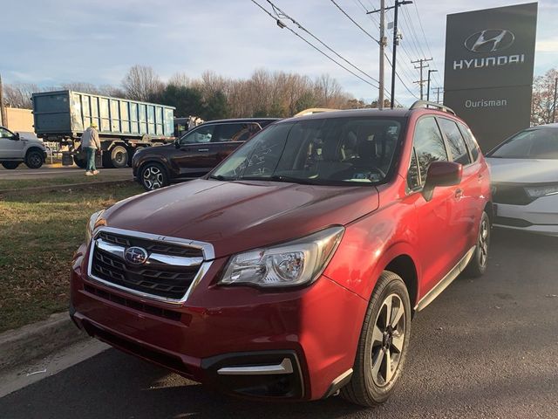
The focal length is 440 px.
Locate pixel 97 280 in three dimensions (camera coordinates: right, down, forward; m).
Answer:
(-1.04, 0.41, 2.54)

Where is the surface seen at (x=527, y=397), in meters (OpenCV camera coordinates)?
(1.53, 1.16, 2.75)

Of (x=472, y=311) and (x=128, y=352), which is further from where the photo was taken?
(x=472, y=311)

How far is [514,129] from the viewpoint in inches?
494

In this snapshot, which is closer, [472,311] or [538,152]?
[472,311]

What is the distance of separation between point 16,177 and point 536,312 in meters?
14.4

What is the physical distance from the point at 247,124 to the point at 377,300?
874cm

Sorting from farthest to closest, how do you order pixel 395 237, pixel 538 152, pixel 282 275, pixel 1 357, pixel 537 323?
pixel 538 152 → pixel 537 323 → pixel 1 357 → pixel 395 237 → pixel 282 275

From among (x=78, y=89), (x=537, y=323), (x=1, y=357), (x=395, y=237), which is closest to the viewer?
(x=395, y=237)

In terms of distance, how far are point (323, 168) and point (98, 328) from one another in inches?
74.3

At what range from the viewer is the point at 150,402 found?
8.95ft

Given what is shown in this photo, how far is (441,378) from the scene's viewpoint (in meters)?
2.98

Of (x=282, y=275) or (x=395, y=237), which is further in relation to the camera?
(x=395, y=237)

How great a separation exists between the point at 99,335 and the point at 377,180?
2.00 meters

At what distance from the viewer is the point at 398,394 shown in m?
2.80

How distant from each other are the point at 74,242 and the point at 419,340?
4345mm

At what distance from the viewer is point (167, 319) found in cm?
219

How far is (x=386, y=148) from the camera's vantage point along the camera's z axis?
10.9 ft

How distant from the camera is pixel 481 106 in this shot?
42.6 feet

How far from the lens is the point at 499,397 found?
2752 millimetres

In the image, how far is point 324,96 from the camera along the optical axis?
260 ft

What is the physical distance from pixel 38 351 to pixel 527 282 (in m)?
4.82

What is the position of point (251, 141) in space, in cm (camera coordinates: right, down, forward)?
(-25, -62, 409)
